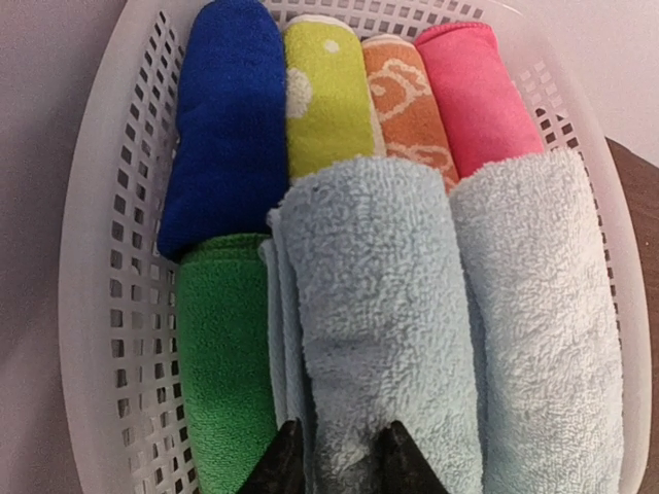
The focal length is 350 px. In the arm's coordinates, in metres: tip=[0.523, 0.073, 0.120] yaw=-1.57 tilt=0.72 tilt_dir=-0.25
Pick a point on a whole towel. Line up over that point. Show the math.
Whole towel: at (490, 128)
Going straight down, the gripper lands at: (341, 437)
Gap right in the picture ≈ 0.090 m
Gap up in the picture ≈ 0.143 m
Picture right, in the arm's axes = (cos(yaw), sin(yaw)) = (cos(-1.57), sin(-1.57)) = (0.001, -1.000)
Picture up, in the arm's axes = (-sin(yaw), cos(yaw)) = (1.000, 0.001)
Move = gap right * picture right + gap up * picture up = 0.090 * (0.001, -1.000) + 0.143 * (1.000, 0.001) = (0.143, -0.090) m
Goal = tip + move = (0.523, 0.073) + (0.143, -0.090) = (0.666, -0.017) m
Distance to move = sqrt(0.143^2 + (-0.090)^2) = 0.169 m
Already lined up (within 0.02 m)? 0.169 >= 0.02, so no
